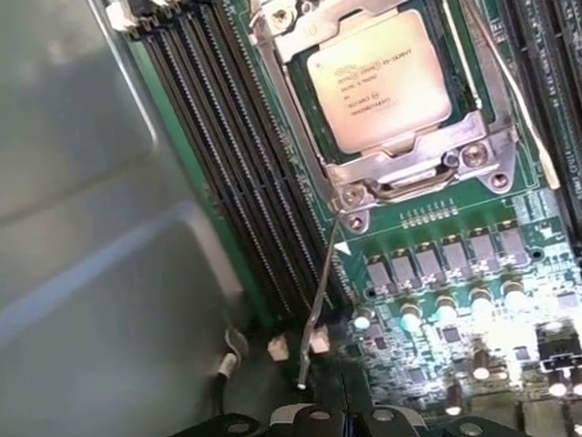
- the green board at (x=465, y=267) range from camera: 0.19m
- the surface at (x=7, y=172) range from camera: 0.15m
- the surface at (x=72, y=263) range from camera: 0.16m
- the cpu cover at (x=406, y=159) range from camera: 0.18m
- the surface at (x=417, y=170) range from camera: 0.18m
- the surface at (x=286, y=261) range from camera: 0.22m
